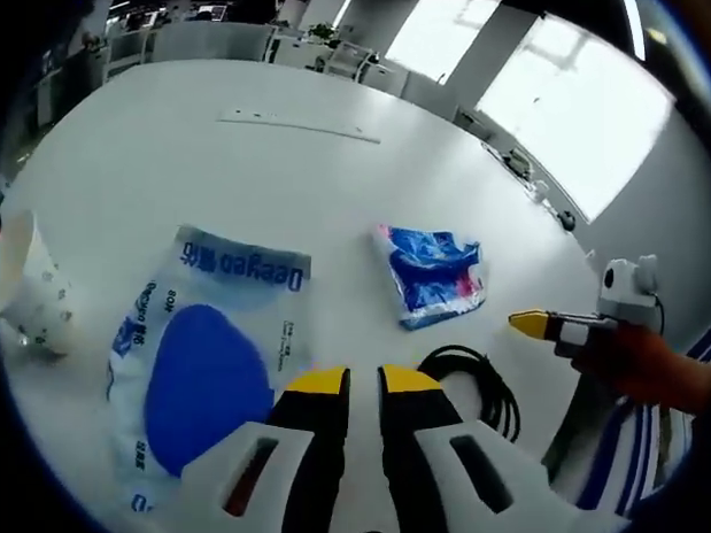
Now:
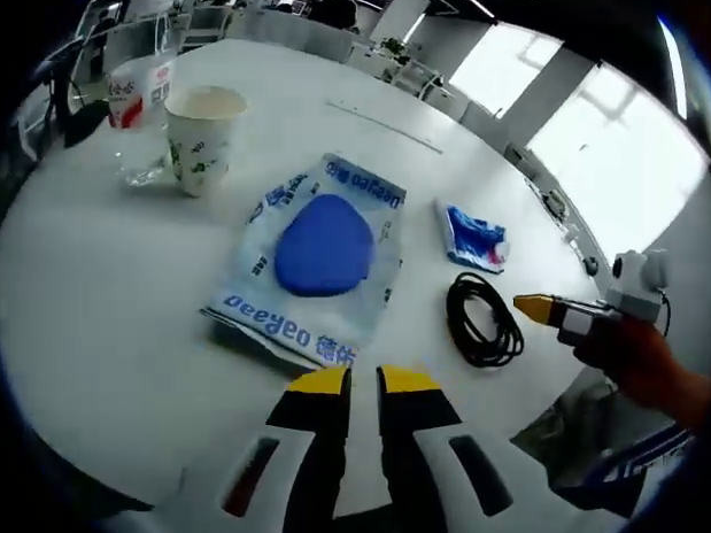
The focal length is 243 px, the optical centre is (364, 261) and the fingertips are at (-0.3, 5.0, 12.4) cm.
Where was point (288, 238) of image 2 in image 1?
[153, 406]
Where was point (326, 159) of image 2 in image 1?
[181, 238]
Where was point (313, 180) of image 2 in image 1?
[165, 289]
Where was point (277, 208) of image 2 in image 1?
[132, 356]
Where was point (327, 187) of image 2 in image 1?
[187, 293]
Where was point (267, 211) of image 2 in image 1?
[119, 375]
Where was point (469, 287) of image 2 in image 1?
[443, 364]
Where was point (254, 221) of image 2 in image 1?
[110, 395]
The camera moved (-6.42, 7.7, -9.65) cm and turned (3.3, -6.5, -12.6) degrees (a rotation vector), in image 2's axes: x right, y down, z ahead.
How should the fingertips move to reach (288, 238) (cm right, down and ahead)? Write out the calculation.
Match in image 1: (153, 406)
Lens distortion: too large to triangulate
Estimated depth ≈ 18.1 cm
Right of the camera ≈ -5.8 cm
Down from the camera ≈ -1.8 cm
Offset = (right, down, depth) - fingertips = (-5.8, -1.8, 18.1) - (-0.3, 5.0, 12.4) = (-5.5, -6.8, 5.7) cm
Is that point where the fingertips would close? no
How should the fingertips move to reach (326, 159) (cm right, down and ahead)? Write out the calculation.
Match in image 1: (181, 238)
Lens distortion: too large to triangulate
Estimated depth ≈ 24.5 cm
Right of the camera ≈ -4.0 cm
Down from the camera ≈ -11.1 cm
Offset = (right, down, depth) - fingertips = (-4.0, -11.1, 24.5) - (-0.3, 5.0, 12.4) = (-3.7, -16.1, 12.1) cm
Is that point where the fingertips would close? no
